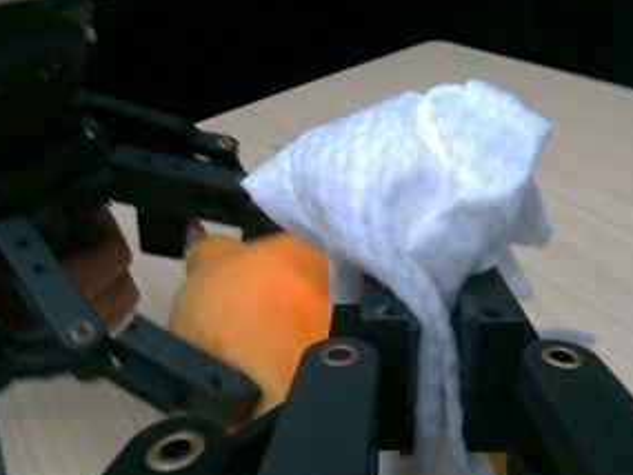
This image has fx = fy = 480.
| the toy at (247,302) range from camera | 11.9 centimetres |
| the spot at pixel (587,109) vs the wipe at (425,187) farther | the spot at pixel (587,109) |
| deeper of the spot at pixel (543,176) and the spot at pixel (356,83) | the spot at pixel (356,83) |
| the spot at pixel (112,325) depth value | 20.6 centimetres |
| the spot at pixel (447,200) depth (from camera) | 8.3 centimetres |
